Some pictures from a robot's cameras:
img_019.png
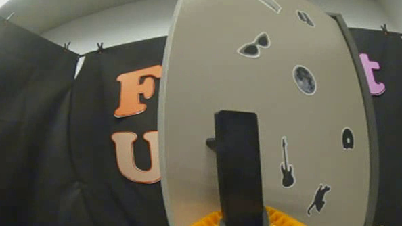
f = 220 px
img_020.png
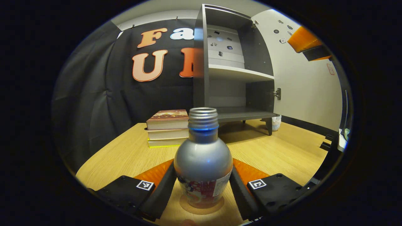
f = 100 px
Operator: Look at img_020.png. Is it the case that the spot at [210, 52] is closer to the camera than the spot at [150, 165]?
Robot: no
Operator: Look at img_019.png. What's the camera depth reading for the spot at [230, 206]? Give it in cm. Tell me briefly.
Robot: 10.9 cm from the camera.
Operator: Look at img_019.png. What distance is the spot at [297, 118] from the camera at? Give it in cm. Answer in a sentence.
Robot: It's about 16.6 cm away.
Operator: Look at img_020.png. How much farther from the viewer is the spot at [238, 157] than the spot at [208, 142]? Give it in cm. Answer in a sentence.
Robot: Depth difference is 20.4 cm.
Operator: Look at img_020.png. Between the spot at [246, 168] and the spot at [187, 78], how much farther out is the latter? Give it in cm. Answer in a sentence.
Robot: I'd say 60.4 cm.
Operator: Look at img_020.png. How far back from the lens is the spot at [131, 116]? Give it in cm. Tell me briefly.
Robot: About 73.2 cm from the camera.
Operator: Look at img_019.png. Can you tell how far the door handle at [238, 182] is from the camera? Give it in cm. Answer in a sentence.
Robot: The depth is 11.3 cm.
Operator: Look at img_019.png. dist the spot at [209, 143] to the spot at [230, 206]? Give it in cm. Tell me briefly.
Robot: Somewhere around 4.5 cm.
